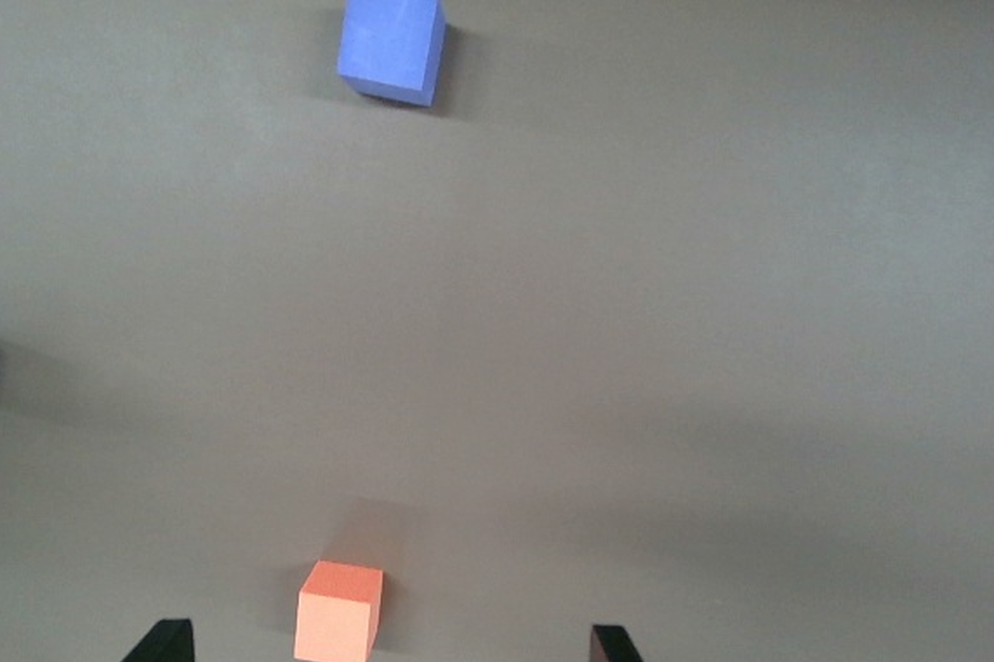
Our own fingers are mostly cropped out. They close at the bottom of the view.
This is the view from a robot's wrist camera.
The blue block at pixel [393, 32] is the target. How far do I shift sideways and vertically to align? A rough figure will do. 1 in to the left, 10 in up
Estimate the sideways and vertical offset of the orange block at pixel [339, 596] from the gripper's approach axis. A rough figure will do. 3 in to the left, 6 in down
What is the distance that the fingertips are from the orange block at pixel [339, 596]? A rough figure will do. 16 in
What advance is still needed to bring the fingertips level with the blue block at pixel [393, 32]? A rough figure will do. 12 in
